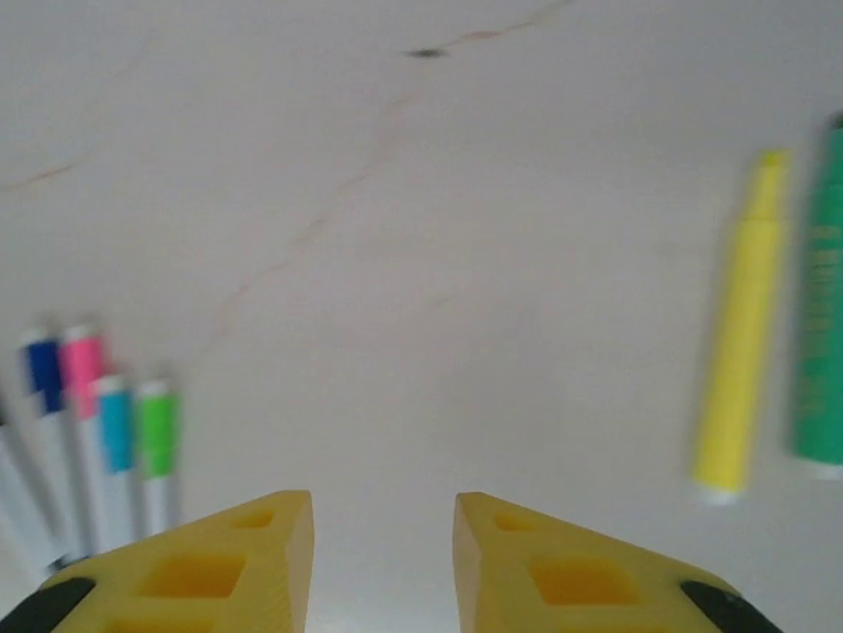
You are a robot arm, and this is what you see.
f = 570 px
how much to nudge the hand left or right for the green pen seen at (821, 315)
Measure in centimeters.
right by 14.6 centimeters
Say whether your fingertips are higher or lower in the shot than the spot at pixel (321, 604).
higher
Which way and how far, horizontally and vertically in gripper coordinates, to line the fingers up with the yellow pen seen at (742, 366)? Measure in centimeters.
right by 12.2 centimeters, then down by 3.0 centimeters
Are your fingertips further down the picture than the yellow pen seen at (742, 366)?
yes
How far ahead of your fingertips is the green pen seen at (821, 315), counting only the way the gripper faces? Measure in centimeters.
10.0 centimeters
